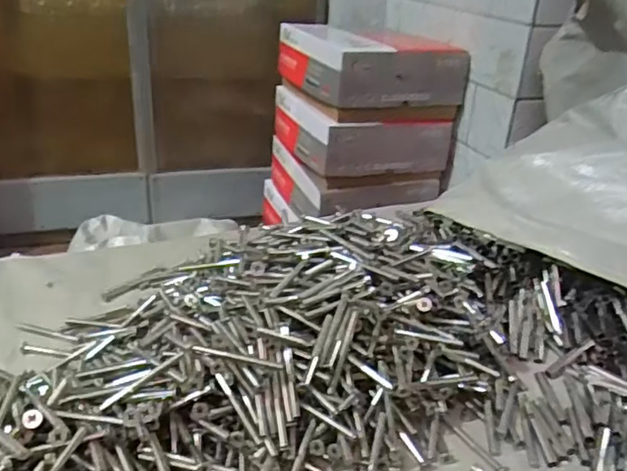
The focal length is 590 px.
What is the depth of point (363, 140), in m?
1.333
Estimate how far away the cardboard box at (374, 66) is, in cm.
135.0
